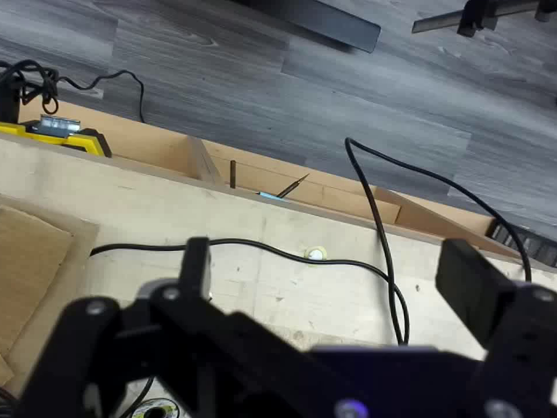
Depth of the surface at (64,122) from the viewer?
2.0 feet

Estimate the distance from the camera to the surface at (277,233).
1.5 feet

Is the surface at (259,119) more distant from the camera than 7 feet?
no

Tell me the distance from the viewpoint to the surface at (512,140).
5.6 feet

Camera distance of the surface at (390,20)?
4.8 feet

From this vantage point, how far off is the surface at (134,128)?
3.9 feet

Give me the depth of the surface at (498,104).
5.4 feet

